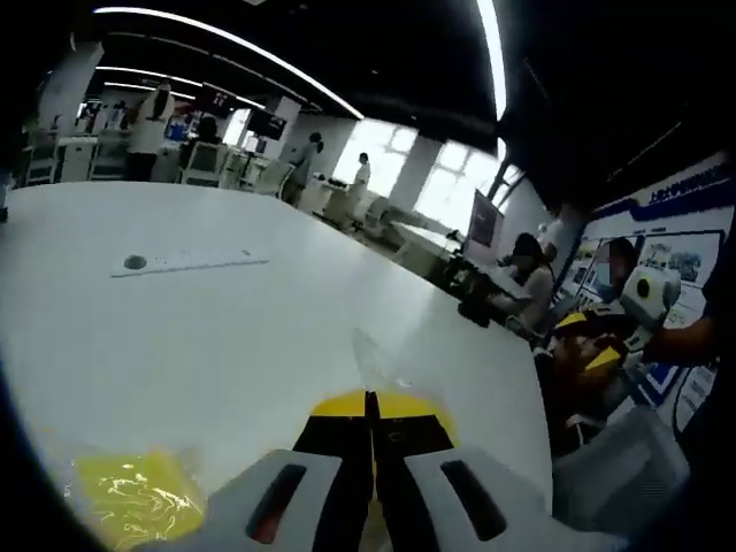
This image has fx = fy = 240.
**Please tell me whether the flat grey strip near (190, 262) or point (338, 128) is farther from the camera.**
Point (338, 128)

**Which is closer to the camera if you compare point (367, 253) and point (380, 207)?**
Point (367, 253)

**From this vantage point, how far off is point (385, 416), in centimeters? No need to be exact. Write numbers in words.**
Eight centimetres

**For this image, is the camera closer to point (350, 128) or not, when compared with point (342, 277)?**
No

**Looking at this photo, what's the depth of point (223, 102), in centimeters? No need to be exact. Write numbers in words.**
Two hundred five centimetres

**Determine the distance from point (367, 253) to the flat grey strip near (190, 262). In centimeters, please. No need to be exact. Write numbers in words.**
Fifty-three centimetres

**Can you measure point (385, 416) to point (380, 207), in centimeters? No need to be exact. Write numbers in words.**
Four hundred ninety-one centimetres

